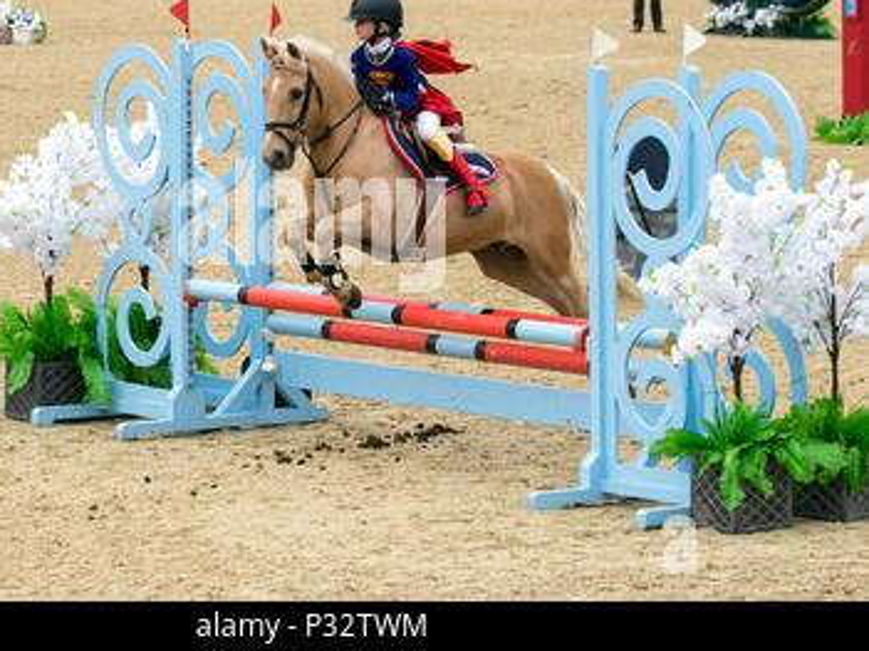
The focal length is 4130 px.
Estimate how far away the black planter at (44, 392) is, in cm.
1893.7
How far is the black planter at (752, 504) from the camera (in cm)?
1397.7
